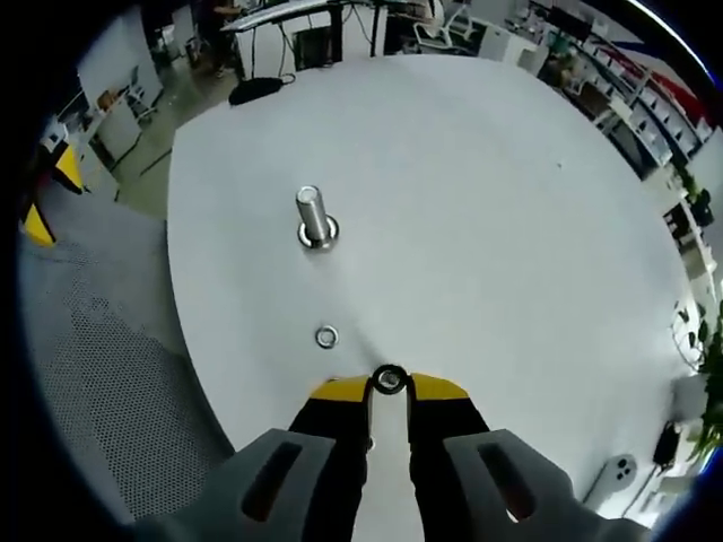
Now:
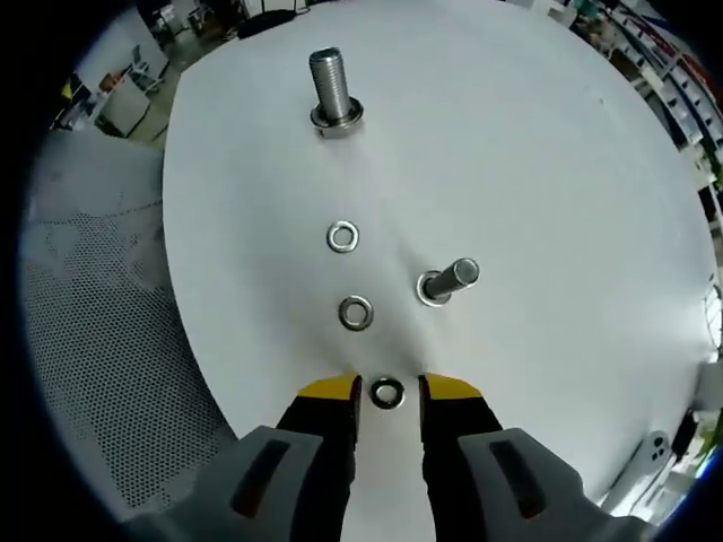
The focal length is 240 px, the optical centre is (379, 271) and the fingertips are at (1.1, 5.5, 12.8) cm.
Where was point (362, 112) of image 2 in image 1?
[338, 229]
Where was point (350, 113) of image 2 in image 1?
[329, 234]
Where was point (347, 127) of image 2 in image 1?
[327, 246]
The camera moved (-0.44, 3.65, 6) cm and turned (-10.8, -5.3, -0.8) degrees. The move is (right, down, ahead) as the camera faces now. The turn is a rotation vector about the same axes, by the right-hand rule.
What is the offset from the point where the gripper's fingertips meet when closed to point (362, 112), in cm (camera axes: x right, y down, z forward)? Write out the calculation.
In image 1: (338, 229)
Lens distortion: too large to triangulate
Depth by eye ≈ 13.8 cm
Right of the camera ≈ -1.2 cm
Down from the camera ≈ -10.9 cm
From the fingertips = (right, down, depth) − fingertips = (-1.2, -10.9, 13.8) − (1.1, 5.5, 12.8) = (-2.3, -16.4, 1.0) cm
Between the fingers? no
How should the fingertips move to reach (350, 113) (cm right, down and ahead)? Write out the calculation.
In image 1: (329, 234)
Lens distortion: too large to triangulate
Depth by eye ≈ 13.6 cm
Right of the camera ≈ -2.0 cm
Down from the camera ≈ -10.7 cm
From the fingertips = (right, down, depth) − fingertips = (-2.0, -10.7, 13.6) − (1.1, 5.5, 12.8) = (-3.1, -16.2, 0.8) cm
Between the fingers? no
